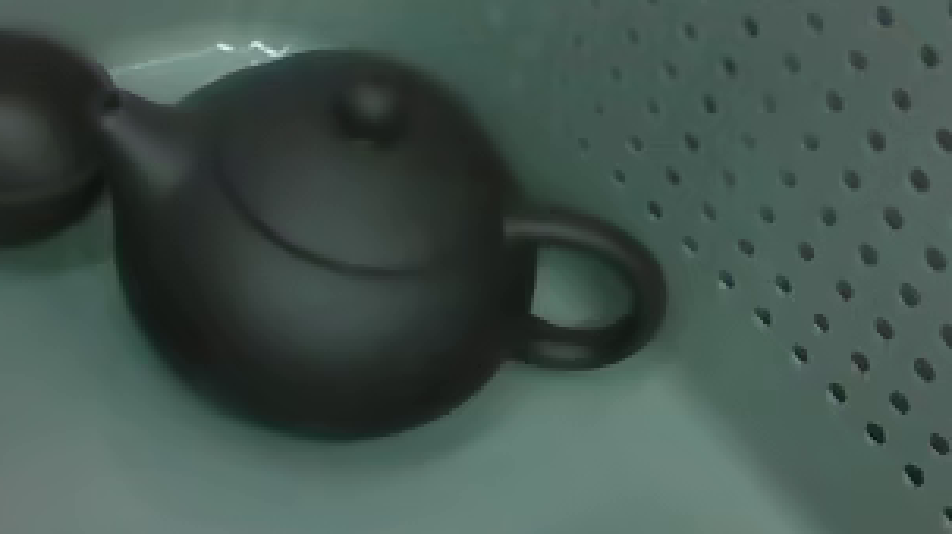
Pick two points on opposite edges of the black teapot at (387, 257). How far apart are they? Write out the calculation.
Actual size ≈ 7.3 cm
Edge pixels: (347, 55), (420, 421)
Size in pixels = √((420 − 347)² + (421 − 55)²) = 373 px
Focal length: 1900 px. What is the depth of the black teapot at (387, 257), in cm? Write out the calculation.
Depth = focal length × actual size ÷ size in pixels = 1900 × 7.3 ÷ 373 = 37.2 cm
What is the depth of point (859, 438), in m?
0.36
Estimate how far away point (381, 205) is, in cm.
35.2
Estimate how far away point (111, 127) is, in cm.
36.2
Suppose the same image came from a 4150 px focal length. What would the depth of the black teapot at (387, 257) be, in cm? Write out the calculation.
Depth = focal length × actual size ÷ size in pixels = 4150 × 7.3 ÷ 373 = 81.2 cm
